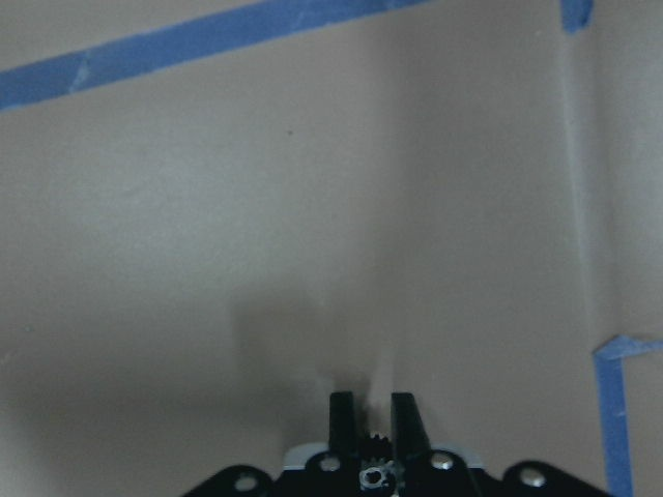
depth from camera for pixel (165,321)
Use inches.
The camera is 5.9 inches from pixel (165,321).
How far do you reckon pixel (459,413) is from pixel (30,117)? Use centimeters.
Around 16.1 centimeters.
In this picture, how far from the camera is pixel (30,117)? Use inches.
Roughly 5.2 inches.
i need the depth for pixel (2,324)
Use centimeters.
14.5 centimeters or so.
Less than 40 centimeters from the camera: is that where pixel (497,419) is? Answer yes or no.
Yes
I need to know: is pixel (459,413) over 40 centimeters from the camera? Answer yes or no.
No
